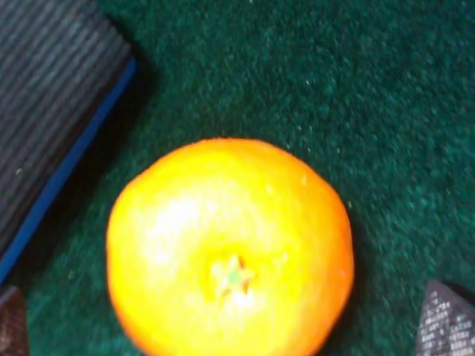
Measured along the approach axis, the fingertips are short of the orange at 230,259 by 0.017m.
